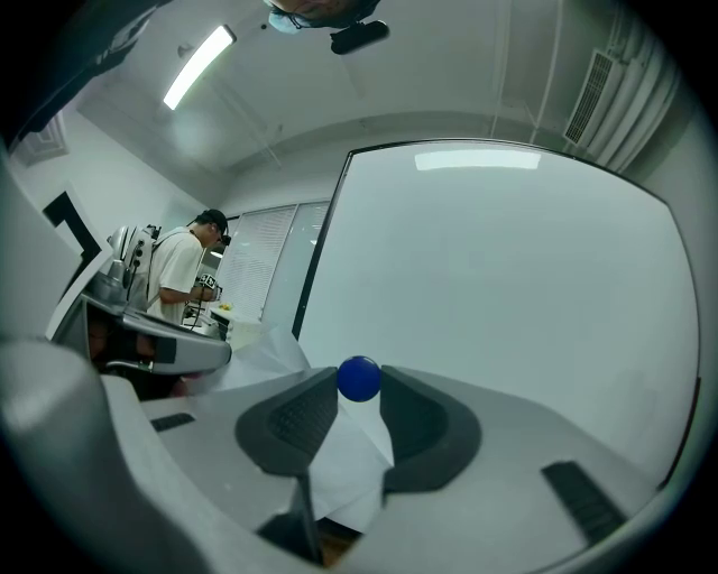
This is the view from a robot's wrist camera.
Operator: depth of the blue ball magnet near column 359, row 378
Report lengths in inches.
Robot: Looks like 4.1 inches.
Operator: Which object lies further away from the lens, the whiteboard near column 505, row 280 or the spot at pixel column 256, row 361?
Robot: I think the whiteboard near column 505, row 280.
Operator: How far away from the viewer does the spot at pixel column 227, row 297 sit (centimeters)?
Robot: Close to 171.2 centimeters.
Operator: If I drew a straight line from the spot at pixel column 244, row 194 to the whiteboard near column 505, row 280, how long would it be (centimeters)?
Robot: Somewhere around 332.0 centimeters.
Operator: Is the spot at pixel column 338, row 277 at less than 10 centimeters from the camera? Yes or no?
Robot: No
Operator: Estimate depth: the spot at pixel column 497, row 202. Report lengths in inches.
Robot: Close to 9.6 inches.
